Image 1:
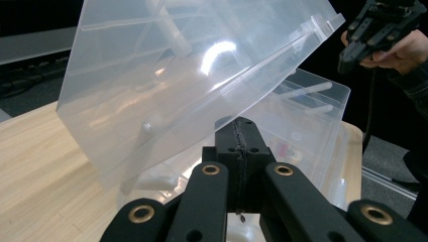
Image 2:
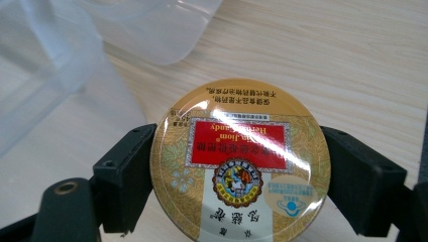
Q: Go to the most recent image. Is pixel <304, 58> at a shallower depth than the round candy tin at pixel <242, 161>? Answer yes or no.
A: No.
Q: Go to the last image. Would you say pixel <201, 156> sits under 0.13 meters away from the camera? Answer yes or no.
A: Yes.
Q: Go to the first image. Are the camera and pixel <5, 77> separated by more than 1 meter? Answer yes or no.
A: Yes.
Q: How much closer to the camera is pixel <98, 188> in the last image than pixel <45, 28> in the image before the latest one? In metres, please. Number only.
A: 1.44
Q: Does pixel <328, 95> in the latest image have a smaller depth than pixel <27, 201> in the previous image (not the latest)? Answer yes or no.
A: Yes.
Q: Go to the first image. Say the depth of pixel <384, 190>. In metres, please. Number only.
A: 1.23
